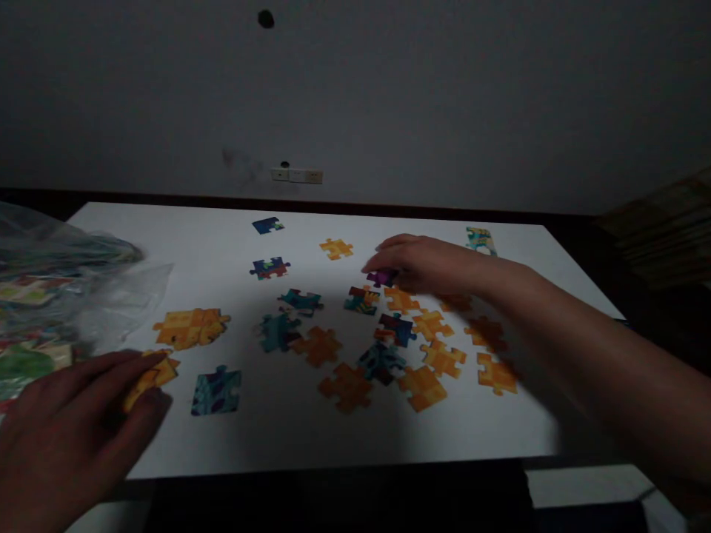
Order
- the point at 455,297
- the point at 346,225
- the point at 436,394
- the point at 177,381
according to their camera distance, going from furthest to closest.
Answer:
the point at 346,225, the point at 455,297, the point at 436,394, the point at 177,381

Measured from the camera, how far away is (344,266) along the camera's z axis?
1.205 feet

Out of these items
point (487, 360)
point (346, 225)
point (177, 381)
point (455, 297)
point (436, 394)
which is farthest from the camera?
point (346, 225)

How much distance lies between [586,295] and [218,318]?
56.8 centimetres

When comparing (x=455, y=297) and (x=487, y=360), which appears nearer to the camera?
(x=487, y=360)

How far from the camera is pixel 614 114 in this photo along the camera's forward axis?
48.84 inches

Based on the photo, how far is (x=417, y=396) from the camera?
27.1 centimetres

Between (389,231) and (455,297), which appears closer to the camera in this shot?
(455,297)

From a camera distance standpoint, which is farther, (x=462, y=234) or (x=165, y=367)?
(x=462, y=234)

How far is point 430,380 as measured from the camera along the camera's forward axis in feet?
0.93

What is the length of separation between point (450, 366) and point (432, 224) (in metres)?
0.34

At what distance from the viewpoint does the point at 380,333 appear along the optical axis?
0.31 metres

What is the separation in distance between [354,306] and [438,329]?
121 millimetres

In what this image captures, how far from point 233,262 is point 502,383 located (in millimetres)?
417

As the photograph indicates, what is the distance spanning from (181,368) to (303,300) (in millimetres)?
170

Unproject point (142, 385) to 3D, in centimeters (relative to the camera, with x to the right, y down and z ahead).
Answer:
(-22.1, 16.2, 22.3)

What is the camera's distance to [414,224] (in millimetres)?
470

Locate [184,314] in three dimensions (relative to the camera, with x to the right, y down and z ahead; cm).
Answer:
(-21.1, 7.7, 26.7)

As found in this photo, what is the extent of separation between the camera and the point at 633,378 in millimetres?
207

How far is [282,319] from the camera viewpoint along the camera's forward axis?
0.30 metres

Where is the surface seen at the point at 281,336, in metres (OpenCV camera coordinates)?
(-0.094, 0.116, 0.284)

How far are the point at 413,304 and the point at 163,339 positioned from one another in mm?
322

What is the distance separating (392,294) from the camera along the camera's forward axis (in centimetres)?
34.8
